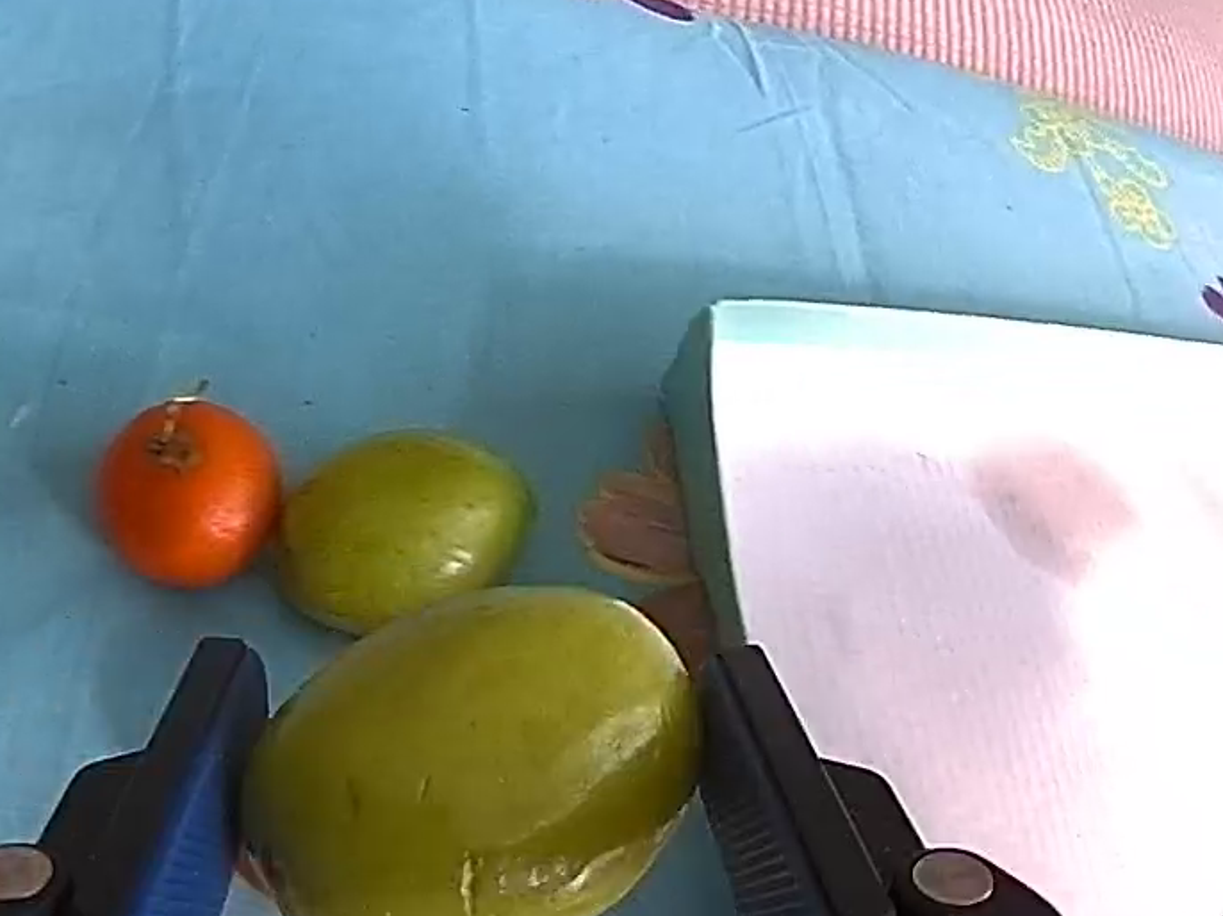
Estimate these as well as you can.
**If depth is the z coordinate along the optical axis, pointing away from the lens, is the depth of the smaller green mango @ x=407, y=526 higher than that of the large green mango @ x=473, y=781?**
yes

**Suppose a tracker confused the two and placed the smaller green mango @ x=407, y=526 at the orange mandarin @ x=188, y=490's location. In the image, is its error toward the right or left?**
left

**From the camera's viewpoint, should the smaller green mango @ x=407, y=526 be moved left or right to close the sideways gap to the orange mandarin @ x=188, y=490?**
left

